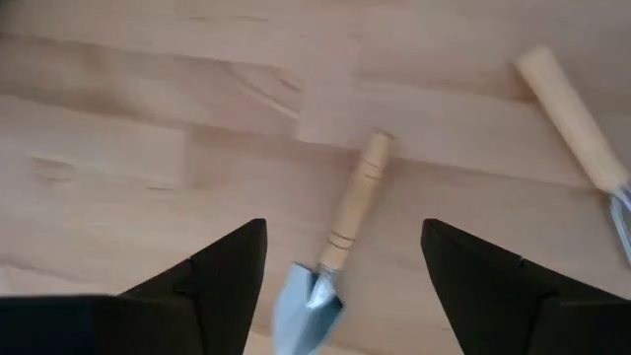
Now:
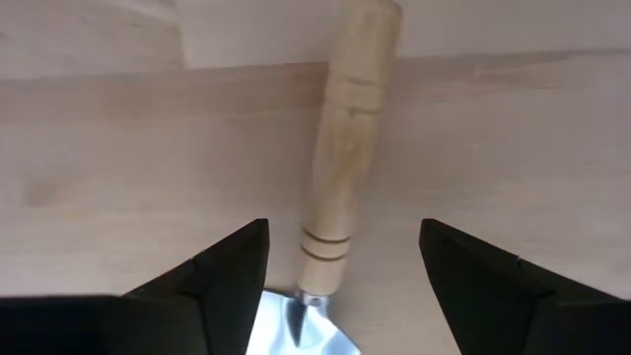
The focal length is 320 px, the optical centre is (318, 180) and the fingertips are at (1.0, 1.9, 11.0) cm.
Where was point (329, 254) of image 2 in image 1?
[341, 245]
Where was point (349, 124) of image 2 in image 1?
[363, 181]
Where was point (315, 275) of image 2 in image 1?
[331, 255]
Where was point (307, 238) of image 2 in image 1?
[331, 233]
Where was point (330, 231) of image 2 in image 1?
[345, 232]
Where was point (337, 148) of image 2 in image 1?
[358, 191]
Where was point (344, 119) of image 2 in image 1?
[362, 179]
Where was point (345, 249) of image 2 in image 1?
[350, 245]
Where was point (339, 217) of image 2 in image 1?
[351, 226]
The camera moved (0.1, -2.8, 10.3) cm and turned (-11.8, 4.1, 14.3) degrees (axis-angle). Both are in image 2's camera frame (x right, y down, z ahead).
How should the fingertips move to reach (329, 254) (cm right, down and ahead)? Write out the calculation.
In image 1: (341, 245)
Lens distortion: small
Corrected for the turn = (341, 245) rotated by (11.8, -4.1, -14.3) degrees = (325, 174)
Disparity in y = 174 − 254 = -80 px
Pixels from centre = 174 − 180 = -6 px
Depth = (focal length × move down − pixels from centre × move ahead) / disparity = (320 × (-2.8) − (-6) × 10.3) / (-80) = (-896 − (-61.8)) / (-80) = -834.2 / (-80) = 10.4 cm
Right of the camera = (x − centre x) × depth / focal length = (329 − 318) × 10.4 / 320 = 0.4 cm
Down from the camera = (y − centre y) × depth / focal length = (254 − 180) × 10.4 / 320 = 2.4 cm
From the fingertips = (right, down, depth) − fingertips = (0.4, 2.4, 10.4) − (1.0, 1.9, 11.0) = (-0.6, 0.5, -0.6) cm
Between the fingers? yes
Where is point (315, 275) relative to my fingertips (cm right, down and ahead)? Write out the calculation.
In image 1: (331, 255)
Lens distortion: small
Corrected for the turn = (331, 255) rotated by (11.8, -4.1, -14.3) degrees = (318, 186)
Disparity in y = 186 − 275 = -89 px
Pixels from centre = 186 − 180 = 6 px
Depth = (focal length × move down − pixels from centre × move ahead) / disparity = (320 × (-2.8) − 6 × 10.3) / (-89) = (-896 − 61.8) / (-89) = -957.8 / (-89) = 10.8 cm
Right of the camera = (x − centre x) × depth / focal length = (315 − 318) × 10.8 / 320 = -0.1 cm
Down from the camera = (y − centre y) × depth / focal length = (275 − 180) × 10.8 / 320 = 3.2 cm
From the fingertips = (right, down, depth) − fingertips = (-0.1, 3.2, 10.8) − (1.0, 1.9, 11.0) = (-1.1, 1.3, -0.2) cm
Between the fingers? maybe
